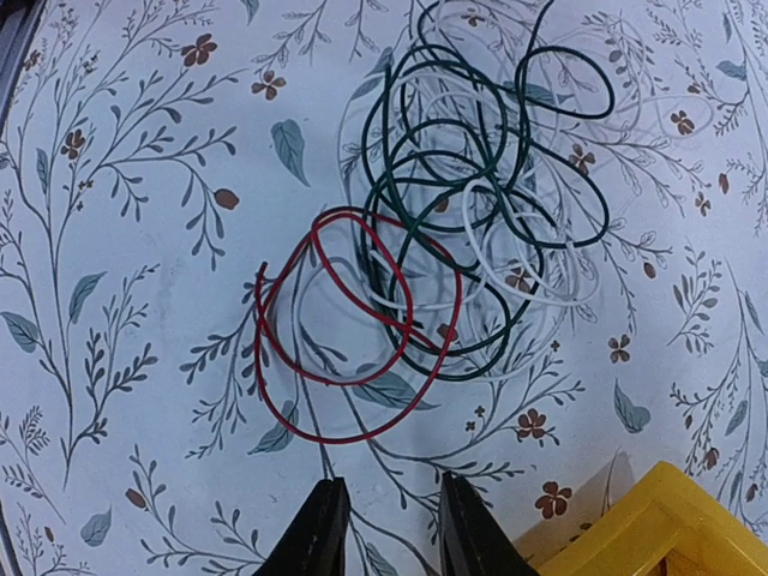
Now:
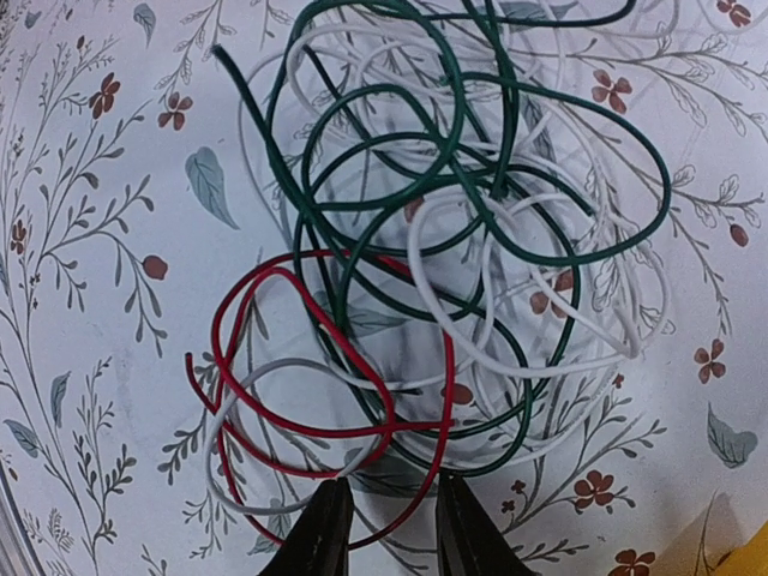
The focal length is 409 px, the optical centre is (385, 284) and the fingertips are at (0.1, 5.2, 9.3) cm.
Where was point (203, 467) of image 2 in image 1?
[228, 369]
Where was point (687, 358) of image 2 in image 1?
[603, 342]
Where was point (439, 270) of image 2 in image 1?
[450, 247]
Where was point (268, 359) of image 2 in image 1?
[310, 284]
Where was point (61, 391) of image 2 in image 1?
[88, 289]
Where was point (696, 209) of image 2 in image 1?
[622, 247]
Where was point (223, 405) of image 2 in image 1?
[266, 315]
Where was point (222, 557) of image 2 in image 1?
[221, 456]
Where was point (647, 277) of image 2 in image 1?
[582, 282]
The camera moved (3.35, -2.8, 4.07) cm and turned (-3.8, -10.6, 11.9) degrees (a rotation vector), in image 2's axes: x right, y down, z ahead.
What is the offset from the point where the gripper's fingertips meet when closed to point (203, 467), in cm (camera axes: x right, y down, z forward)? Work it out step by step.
Same point in image 1: (228, 369)
Lens distortion: too large to triangulate
Depth: about 11.3 cm
Right of the camera: about -5.8 cm
Down from the camera: about 5.8 cm
From the fingertips = (right, down, depth) - fingertips = (-5.8, 5.8, 11.3) - (0.1, 5.2, 9.3) = (-5.9, 0.6, 2.0) cm
Between the fingers? no
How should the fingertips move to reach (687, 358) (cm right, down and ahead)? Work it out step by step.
Same point in image 1: (603, 342)
Lens distortion: too large to triangulate
Depth: about 9.1 cm
Right of the camera: about 8.4 cm
Down from the camera: about 2.0 cm
From the fingertips = (right, down, depth) - fingertips = (8.4, 2.0, 9.1) - (0.1, 5.2, 9.3) = (8.3, -3.2, -0.2) cm
Between the fingers? no
